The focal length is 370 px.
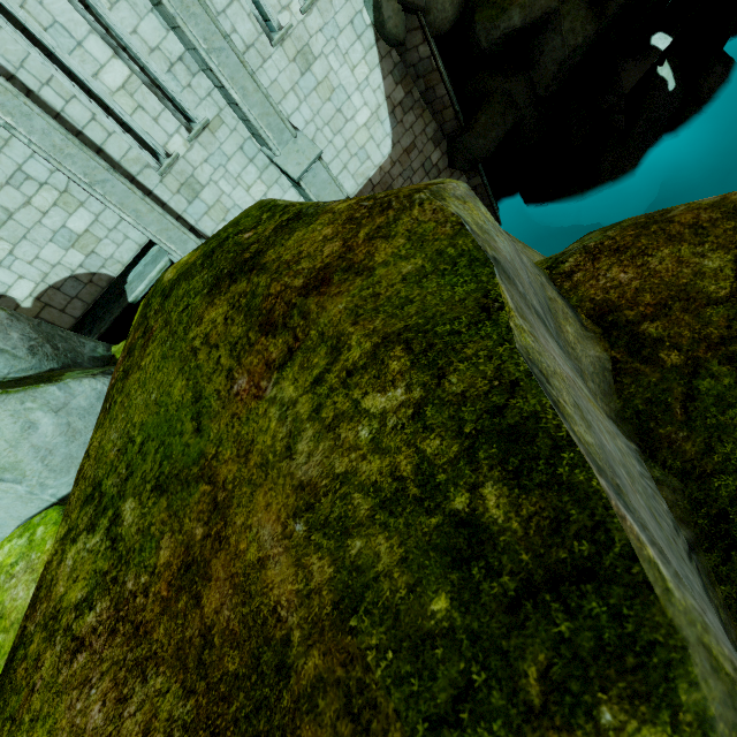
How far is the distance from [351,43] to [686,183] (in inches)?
466

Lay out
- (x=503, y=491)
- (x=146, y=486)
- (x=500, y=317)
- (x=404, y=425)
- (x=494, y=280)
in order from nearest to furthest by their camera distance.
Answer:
(x=503, y=491), (x=404, y=425), (x=500, y=317), (x=494, y=280), (x=146, y=486)

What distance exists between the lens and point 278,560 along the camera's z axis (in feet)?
3.68

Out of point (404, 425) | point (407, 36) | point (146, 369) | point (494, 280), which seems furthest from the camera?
point (407, 36)

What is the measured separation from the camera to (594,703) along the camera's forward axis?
25.5 inches

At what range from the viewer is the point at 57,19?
18.5ft

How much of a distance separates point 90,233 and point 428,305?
375 inches

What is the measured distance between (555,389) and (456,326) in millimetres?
343

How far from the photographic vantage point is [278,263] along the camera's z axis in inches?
71.0

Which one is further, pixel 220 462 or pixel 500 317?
pixel 220 462

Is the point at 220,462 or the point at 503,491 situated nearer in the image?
the point at 503,491

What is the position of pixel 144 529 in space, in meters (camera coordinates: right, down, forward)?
(-0.92, 0.66, 1.52)

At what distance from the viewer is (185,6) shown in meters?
6.02

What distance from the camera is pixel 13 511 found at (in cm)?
470

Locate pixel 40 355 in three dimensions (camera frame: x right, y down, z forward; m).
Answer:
(-4.83, -0.20, 5.44)

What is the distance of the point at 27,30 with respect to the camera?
20.1 feet

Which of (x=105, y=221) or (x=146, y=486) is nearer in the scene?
(x=146, y=486)

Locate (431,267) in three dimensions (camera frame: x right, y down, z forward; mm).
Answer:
(235, -378, 1381)

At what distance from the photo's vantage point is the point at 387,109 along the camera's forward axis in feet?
30.7

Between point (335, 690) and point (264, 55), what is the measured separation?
9.84 m

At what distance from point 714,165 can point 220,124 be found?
1526 cm

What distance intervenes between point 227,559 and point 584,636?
1.05m

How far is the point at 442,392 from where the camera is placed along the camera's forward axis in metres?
1.05
